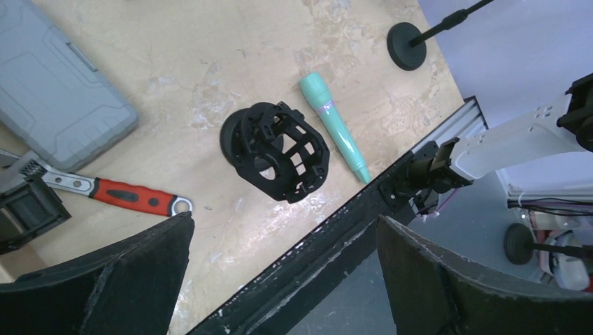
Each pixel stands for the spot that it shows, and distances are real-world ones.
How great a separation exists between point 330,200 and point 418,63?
15.45 inches

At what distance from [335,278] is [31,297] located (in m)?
0.55

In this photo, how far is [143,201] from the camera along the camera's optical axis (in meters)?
0.42

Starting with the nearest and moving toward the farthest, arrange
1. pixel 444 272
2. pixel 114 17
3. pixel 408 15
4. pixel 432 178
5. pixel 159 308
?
pixel 444 272 → pixel 159 308 → pixel 114 17 → pixel 432 178 → pixel 408 15

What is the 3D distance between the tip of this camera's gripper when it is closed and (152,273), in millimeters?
64

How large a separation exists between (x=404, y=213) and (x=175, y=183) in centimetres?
46.1

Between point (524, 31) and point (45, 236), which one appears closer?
point (45, 236)

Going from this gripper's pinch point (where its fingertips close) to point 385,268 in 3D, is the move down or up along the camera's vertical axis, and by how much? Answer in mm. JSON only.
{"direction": "down", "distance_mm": 18}

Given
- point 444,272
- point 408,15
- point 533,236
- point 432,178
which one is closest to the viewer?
point 444,272

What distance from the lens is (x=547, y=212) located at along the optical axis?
0.77m

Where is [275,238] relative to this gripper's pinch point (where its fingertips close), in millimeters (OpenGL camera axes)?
(-38, -95, -376)

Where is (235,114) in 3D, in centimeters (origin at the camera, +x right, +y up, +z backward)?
(-11.0, 9.3, -50.3)

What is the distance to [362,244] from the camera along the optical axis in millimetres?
594

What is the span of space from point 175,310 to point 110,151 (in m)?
0.25

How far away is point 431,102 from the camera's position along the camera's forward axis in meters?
0.72

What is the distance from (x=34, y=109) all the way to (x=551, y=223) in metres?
1.11

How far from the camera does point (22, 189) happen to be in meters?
0.28

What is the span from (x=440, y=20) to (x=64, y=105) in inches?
30.83

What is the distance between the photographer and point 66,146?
0.37m

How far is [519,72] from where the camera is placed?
26.54 inches

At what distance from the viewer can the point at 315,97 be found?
535 mm

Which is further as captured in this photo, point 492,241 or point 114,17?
point 492,241

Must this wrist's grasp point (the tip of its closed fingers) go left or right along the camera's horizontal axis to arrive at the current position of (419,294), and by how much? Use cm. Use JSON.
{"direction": "right", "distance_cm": 4.5}

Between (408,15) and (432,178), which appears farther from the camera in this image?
(408,15)

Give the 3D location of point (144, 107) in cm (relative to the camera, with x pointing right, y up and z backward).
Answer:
(-23.6, 9.5, -44.9)

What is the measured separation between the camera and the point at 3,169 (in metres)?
0.37

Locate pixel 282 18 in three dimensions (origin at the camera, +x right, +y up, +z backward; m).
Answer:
(-0.036, 0.285, -0.561)
